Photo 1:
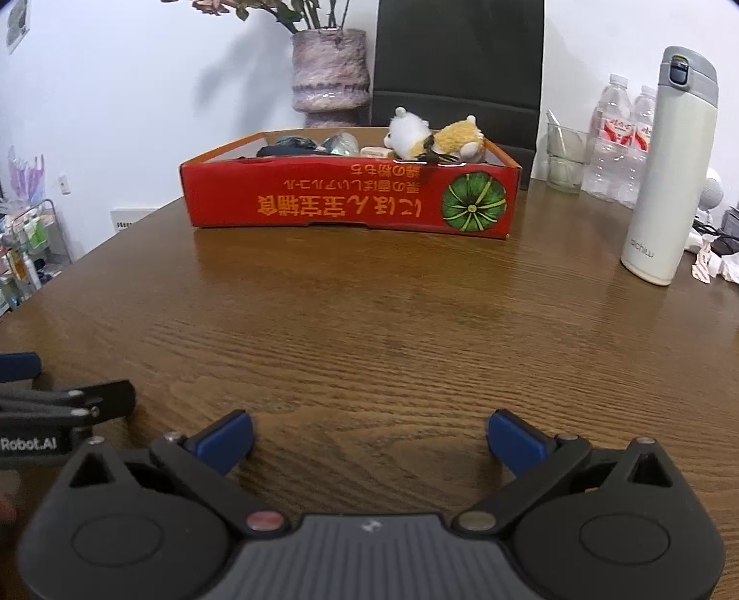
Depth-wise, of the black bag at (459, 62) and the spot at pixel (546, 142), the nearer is the black bag at (459, 62).
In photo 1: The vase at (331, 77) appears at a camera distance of 19.0 inches.
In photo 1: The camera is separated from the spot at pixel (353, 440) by 5.7 inches.
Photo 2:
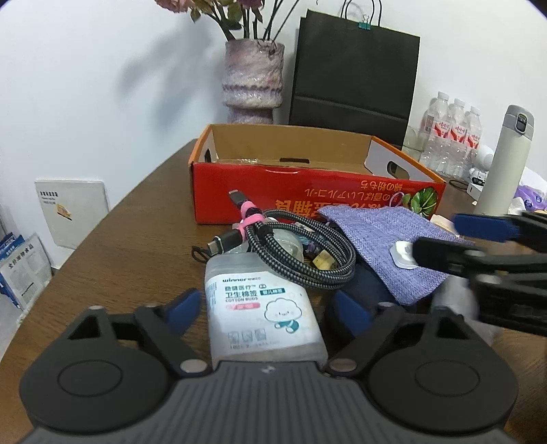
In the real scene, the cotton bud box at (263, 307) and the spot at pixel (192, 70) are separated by 24.1 inches, point to point.
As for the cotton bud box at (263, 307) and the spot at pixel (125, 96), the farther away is the spot at pixel (125, 96).
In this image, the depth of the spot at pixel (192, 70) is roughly 20.6 inches.
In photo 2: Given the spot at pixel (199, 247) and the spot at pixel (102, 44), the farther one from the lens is the spot at pixel (102, 44).
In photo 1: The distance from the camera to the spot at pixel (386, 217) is 12.6 inches.
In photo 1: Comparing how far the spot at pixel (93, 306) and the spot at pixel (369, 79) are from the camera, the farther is the spot at pixel (369, 79).
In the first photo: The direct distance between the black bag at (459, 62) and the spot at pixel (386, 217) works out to 12.3 inches.
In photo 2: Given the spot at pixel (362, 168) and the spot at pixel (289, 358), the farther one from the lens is the spot at pixel (362, 168).
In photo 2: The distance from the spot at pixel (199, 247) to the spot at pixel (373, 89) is 17.9 inches.
